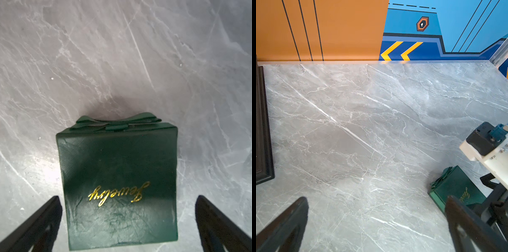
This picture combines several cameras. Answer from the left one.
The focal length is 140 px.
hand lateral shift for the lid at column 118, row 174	0.007m left
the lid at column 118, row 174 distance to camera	0.095m
